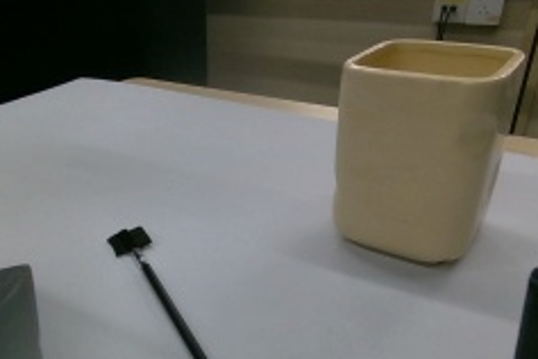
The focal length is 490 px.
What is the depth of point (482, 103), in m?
0.23
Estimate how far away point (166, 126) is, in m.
0.52
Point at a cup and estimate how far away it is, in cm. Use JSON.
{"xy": [423, 94], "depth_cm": 24.0}
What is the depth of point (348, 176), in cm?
28.8
